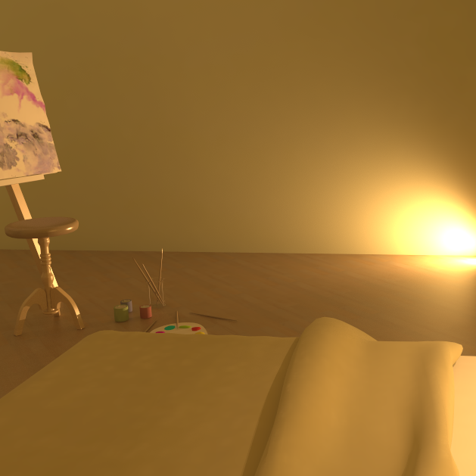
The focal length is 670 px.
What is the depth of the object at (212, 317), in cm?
357.8
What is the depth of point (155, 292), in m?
3.72
